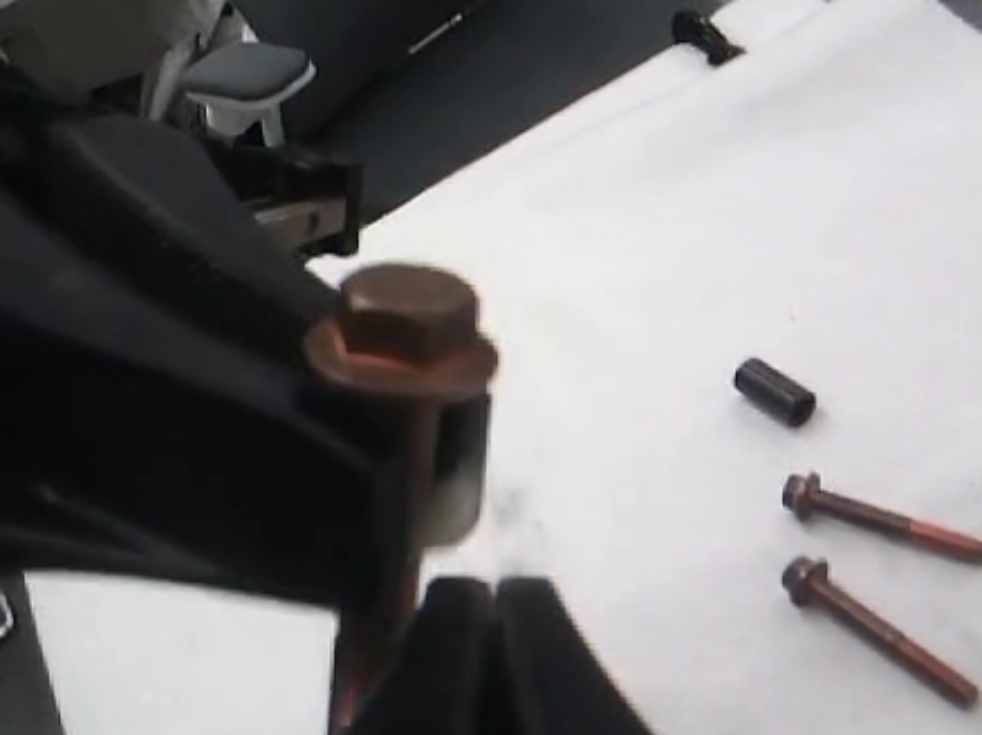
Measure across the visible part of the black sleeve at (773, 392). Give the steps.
Actual size ≈ 3.8 cm
Edges: (736, 368), (811, 417)
Size in the image = √((811 - 736)² + (417 - 368)²) = 90 px
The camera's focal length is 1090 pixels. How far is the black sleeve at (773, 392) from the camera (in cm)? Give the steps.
Distance = focal length · actual size / size in the image = 1090 · 3.8 / 90 = 46.0 cm
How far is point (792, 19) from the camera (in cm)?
70.5
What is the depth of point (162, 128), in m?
0.16
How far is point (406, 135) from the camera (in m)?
1.46
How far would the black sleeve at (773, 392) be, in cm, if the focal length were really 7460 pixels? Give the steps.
Distance = focal length · actual size / size in the image = 7460 · 3.8 / 90 = 315.0 cm
